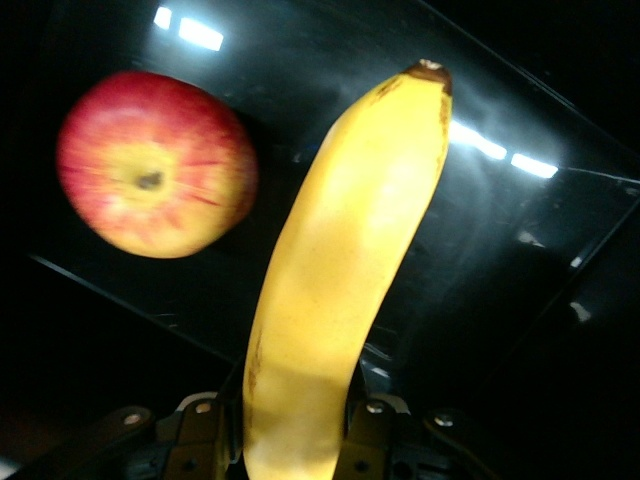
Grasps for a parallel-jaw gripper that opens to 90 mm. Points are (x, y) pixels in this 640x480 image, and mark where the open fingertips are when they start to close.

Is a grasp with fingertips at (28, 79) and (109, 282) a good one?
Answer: No

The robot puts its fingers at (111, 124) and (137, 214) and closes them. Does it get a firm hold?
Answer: No

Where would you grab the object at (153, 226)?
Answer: [[141, 52], [205, 263]]

